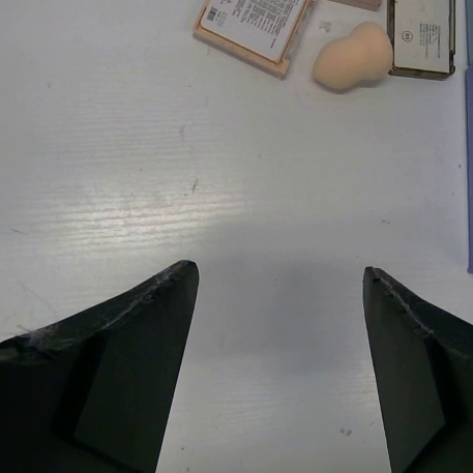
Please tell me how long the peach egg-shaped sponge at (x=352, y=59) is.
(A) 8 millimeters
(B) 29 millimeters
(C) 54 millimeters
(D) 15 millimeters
C
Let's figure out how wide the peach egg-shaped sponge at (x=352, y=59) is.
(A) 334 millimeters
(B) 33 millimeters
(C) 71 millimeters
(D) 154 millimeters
B
